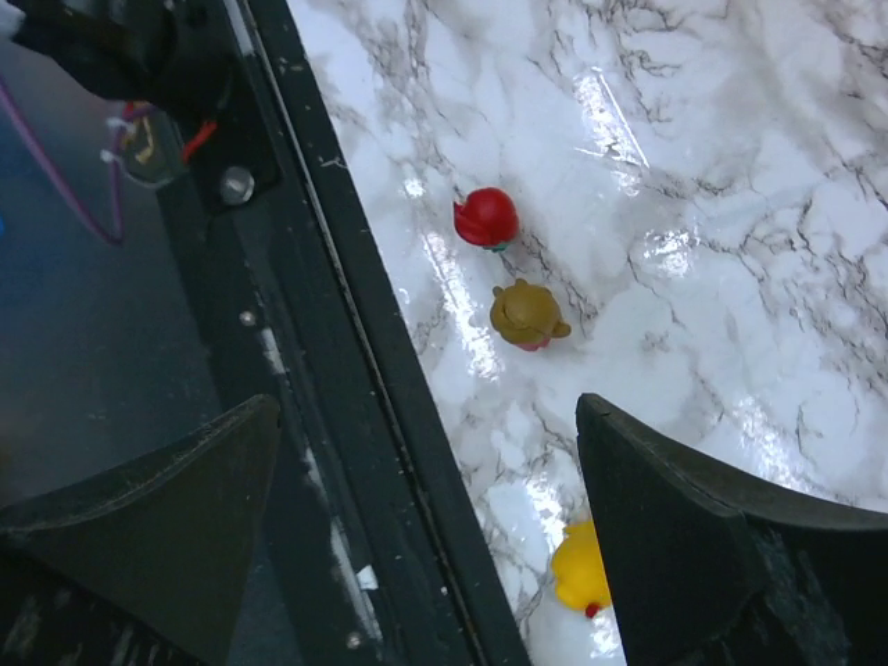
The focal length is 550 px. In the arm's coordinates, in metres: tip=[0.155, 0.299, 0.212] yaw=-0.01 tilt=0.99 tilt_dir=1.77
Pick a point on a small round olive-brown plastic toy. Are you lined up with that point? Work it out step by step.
Small round olive-brown plastic toy: pixel (525, 312)
Going straight down, the gripper lands at: (537, 391)
Offset right in the picture ≈ 0.003 m
Offset up in the picture ≈ 0.043 m
Picture right, in the arm's axes = (cos(yaw), sin(yaw)) = (cos(-0.01), sin(-0.01)) = (1.000, -0.010)
Picture up, in the arm's axes = (-sin(yaw), cos(yaw)) = (0.010, 1.000)
Move = offset right × picture right + offset up × picture up = 0.003 × (1.000, -0.010) + 0.043 × (0.010, 1.000) = (0.003, 0.043) m
Goal = tip + move = (0.155, 0.299) + (0.003, 0.043) = (0.158, 0.342) m
Distance to move = √(0.003² + 0.043²) = 0.043 m
Lined up (within 0.02 m)? 0.043 ≥ 0.02, so no
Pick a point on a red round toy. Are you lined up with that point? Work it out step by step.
Red round toy: pixel (486, 221)
Going straight down, the gripper lands at: (537, 391)
Offset right in the picture ≈ -0.018 m
Offset up in the picture ≈ 0.096 m
Picture right, in the arm's axes = (cos(yaw), sin(yaw)) = (cos(-0.01), sin(-0.01)) = (1.000, -0.010)
Picture up, in the arm's axes = (-sin(yaw), cos(yaw)) = (0.010, 1.000)
Move = offset right × picture right + offset up × picture up = -0.018 × (1.000, -0.010) + 0.096 × (0.010, 1.000) = (-0.017, 0.096) m
Goal = tip + move = (0.155, 0.299) + (-0.017, 0.096) = (0.138, 0.395) m
Distance to move = √((-0.017)² + 0.096²) = 0.097 m
Lined up (within 0.02 m)? 0.097 ≥ 0.02, so no
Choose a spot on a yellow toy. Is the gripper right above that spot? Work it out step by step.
Yellow toy: pixel (577, 568)
Going straight down, the gripper lands at: (537, 391)
Offset right in the picture ≈ 0.026 m
Offset up in the picture ≈ -0.091 m
Picture right, in the arm's axes = (cos(yaw), sin(yaw)) = (cos(-0.01), sin(-0.01)) = (1.000, -0.010)
Picture up, in the arm's axes = (-sin(yaw), cos(yaw)) = (0.010, 1.000)
Move = offset right × picture right + offset up × picture up = 0.026 × (1.000, -0.010) + (-0.091) × (0.010, 1.000) = (0.025, -0.091) m
Goal = tip + move = (0.155, 0.299) + (0.025, -0.091) = (0.180, 0.208) m
Distance to move = √(0.025² + (-0.091)²) = 0.094 m
Lined up (within 0.02 m)? 0.094 ≥ 0.02, so no
